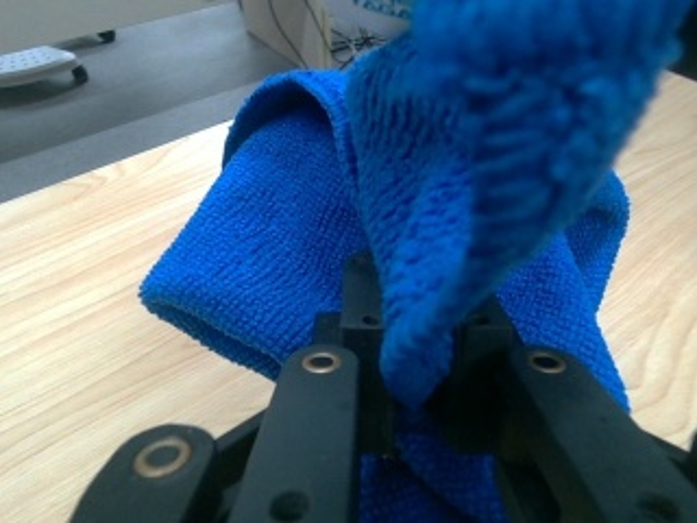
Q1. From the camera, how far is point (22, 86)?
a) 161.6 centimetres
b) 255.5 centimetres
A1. a

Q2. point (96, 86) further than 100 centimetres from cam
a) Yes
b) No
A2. a

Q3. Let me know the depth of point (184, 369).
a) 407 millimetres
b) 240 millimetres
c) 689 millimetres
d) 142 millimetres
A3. b

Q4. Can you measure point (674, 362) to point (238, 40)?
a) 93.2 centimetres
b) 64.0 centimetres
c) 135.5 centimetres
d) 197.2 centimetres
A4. d

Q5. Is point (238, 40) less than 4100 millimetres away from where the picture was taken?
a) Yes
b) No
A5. a

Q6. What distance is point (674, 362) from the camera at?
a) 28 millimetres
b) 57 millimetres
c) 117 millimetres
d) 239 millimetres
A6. d

